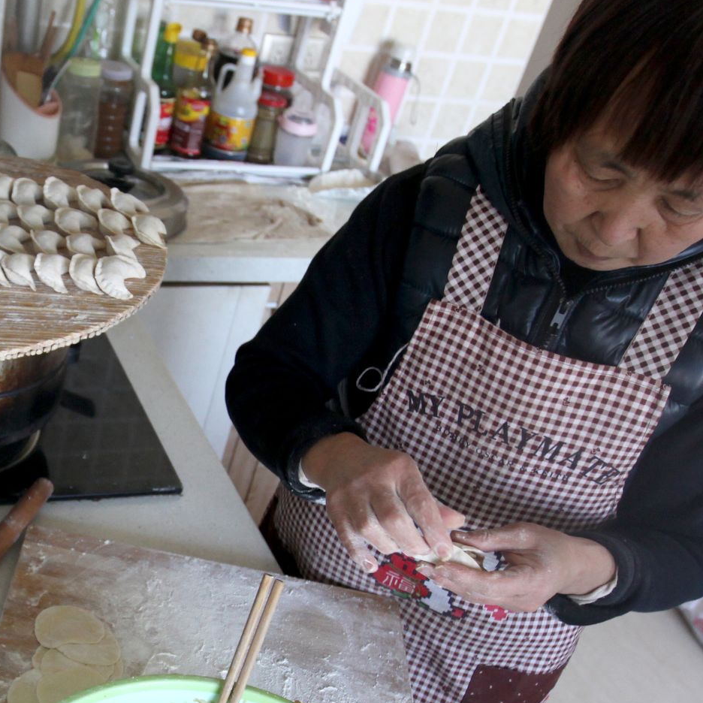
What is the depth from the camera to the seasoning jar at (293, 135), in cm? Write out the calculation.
Edges: (296, 105), (282, 165)
Real span parallel to the image plane ~ 13.7 cm
Span in pixels = sqrt((296 - 282)**2 + (165 - 105)**2) = 62 px
Focal length ~ 950 px
Depth = focal length * real span / span in pixels = 950 * 13.7 / 62 = 209.9 cm
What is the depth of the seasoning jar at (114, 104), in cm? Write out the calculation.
Edges: (120, 60), (109, 160)
Real span parallel to the image plane ~ 20.0 cm
Span in pixels = sqrt((120 - 109)**2 + (160 - 60)**2) = 101 px
Depth = focal length * real span / span in pixels = 950 * 20.0 / 101 = 188.1 cm
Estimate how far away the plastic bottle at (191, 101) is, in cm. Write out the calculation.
Edges: (195, 30), (188, 157)
Real span parallel to the image plane ~ 26.8 cm
Span in pixels = sqrt((195 - 188)**2 + (157 - 30)**2) = 127 px
Depth = focal length * real span / span in pixels = 950 * 26.8 / 127 = 200.5 cm
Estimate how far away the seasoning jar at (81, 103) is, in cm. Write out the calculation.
Edges: (82, 56), (70, 162)
Real span parallel to the image plane ~ 21.1 cm
Span in pixels = sqrt((82 - 70)**2 + (162 - 56)**2) = 107 px
Depth = focal length * real span / span in pixels = 950 * 21.1 / 107 = 187.3 cm
